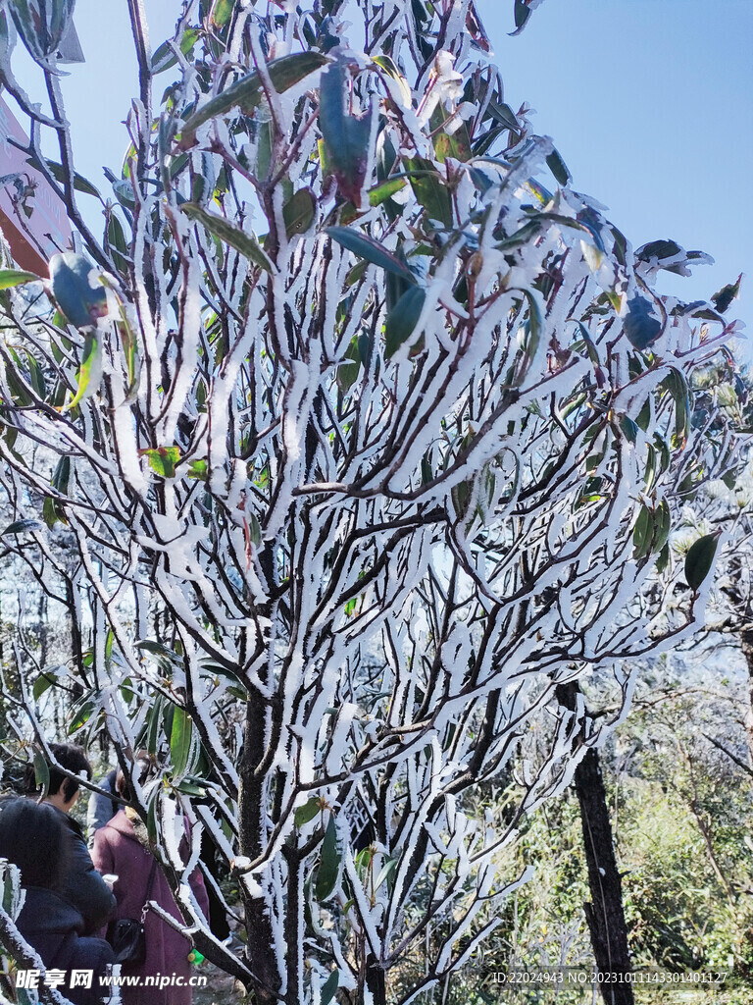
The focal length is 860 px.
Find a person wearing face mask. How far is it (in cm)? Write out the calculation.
Pixel: (79, 856)
Edges: (59, 744), (95, 930)
Apparent size = sqrt((95 - 59)^2 + (930 - 744)^2) = 189 px
Actual size: about 64.0 cm
Depth = focal length * actual size / apparent size = 860 * 64.0 / 189 = 291.2 cm
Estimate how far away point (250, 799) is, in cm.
195.5
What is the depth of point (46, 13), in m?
1.724
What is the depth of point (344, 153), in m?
1.373
